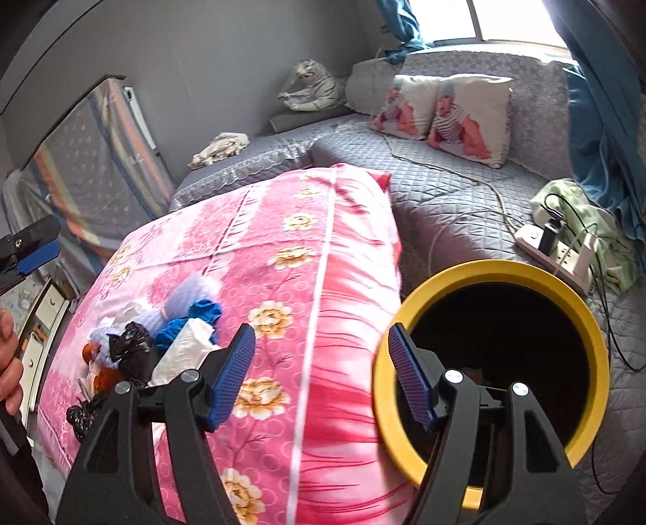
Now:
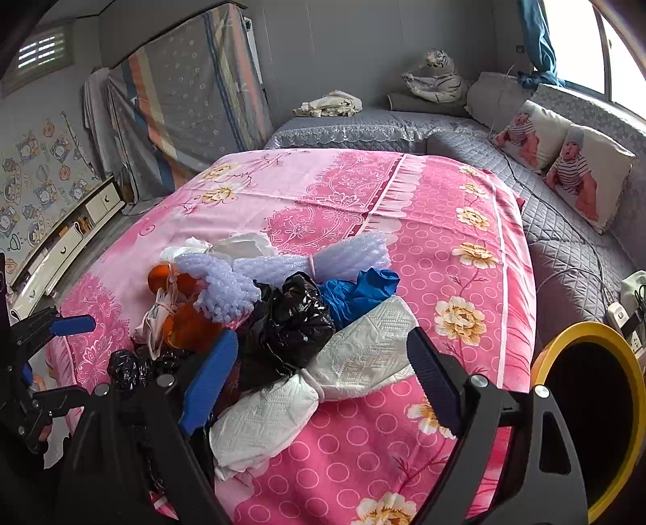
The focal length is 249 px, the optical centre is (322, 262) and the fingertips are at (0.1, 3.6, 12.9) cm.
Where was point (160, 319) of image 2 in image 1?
[92, 380]
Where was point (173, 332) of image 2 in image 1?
[99, 385]
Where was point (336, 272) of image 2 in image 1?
[178, 312]
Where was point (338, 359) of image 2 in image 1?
[161, 370]
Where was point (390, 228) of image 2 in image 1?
[226, 261]
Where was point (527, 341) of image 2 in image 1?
[353, 316]
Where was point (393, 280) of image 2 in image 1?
[208, 306]
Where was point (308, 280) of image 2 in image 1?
[133, 325]
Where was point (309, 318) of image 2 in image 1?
[131, 348]
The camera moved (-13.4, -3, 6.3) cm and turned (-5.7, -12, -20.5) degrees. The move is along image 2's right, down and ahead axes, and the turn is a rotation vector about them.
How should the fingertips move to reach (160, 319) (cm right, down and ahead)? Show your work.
In image 1: (92, 380)
Lens distortion: too large to triangulate
Estimated depth ≈ 20.1 cm
Right of the camera ≈ -15.9 cm
Down from the camera ≈ 5.6 cm
From the fingertips = (right, down, depth) - fingertips = (-15.9, 5.6, 20.1) - (0.1, 3.6, 12.9) = (-16.0, 2.0, 7.2) cm
If I closed now, would that point be between the fingertips? no
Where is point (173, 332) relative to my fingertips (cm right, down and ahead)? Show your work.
In image 1: (99, 385)
Lens distortion: too large to triangulate
Estimated depth ≈ 18.6 cm
Right of the camera ≈ -13.3 cm
Down from the camera ≈ 6.3 cm
From the fingertips = (right, down, depth) - fingertips = (-13.3, 6.3, 18.6) - (0.1, 3.6, 12.9) = (-13.4, 2.7, 5.7) cm
If I closed now, would that point be between the fingertips? no
